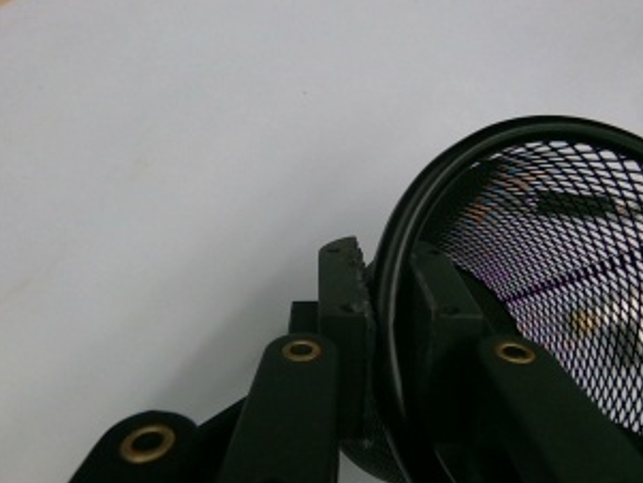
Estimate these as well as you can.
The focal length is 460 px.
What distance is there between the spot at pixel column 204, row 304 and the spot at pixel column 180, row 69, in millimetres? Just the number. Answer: 147
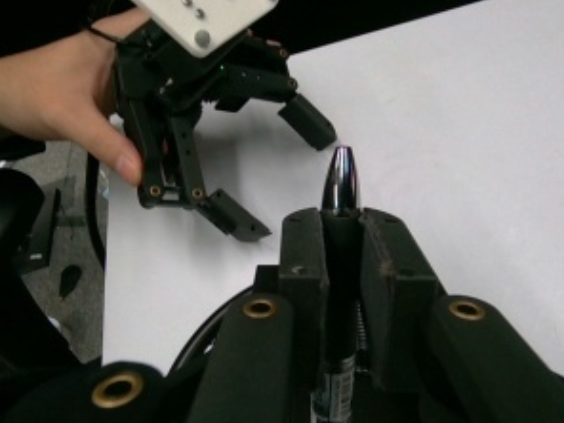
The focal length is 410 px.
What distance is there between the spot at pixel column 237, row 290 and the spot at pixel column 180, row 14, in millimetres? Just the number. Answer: 144
